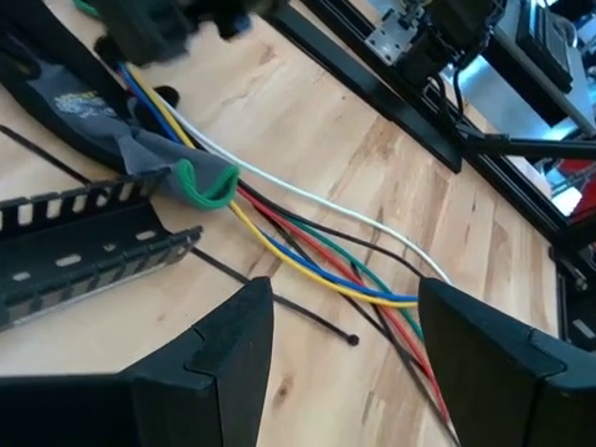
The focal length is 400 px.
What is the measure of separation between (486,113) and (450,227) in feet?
1.16

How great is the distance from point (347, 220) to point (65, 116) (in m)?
0.25

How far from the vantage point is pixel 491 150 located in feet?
1.89

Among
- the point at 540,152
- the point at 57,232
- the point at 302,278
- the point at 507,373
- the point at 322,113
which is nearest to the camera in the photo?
the point at 507,373

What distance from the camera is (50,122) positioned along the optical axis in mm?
276

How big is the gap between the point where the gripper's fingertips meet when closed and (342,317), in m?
0.24

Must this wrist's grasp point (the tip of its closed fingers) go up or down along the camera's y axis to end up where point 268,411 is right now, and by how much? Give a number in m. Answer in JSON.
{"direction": "down", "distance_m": 0.106}

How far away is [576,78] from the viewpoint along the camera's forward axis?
90.7 cm

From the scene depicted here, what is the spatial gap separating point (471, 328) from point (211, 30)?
434 millimetres

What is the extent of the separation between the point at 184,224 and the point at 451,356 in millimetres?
249

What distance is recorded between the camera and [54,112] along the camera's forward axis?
27.6 cm

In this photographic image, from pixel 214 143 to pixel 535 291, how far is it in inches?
18.30

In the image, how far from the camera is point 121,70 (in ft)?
1.06

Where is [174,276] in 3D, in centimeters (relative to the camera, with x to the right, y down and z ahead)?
(-8.5, 3.6, 28.0)

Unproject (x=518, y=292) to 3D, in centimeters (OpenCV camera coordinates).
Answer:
(28.6, 9.0, 50.8)

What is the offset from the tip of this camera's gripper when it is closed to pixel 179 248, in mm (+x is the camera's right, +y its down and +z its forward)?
(-90, -4, 152)

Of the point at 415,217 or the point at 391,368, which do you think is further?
the point at 415,217

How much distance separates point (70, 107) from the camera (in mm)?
285

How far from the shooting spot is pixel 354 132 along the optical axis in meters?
0.48

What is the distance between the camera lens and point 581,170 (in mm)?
2133

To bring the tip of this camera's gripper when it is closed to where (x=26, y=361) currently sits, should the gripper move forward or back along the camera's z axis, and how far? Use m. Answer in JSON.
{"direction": "forward", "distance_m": 0.106}

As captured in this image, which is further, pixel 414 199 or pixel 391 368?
pixel 414 199

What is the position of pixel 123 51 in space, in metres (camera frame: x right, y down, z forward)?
(-0.088, -0.087, 0.207)

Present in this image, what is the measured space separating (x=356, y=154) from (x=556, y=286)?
0.38 m

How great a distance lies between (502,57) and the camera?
2.677ft

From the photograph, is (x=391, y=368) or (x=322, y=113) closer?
(x=391, y=368)

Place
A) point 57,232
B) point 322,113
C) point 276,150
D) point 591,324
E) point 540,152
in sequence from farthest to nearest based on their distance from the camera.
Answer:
1. point 591,324
2. point 540,152
3. point 322,113
4. point 276,150
5. point 57,232
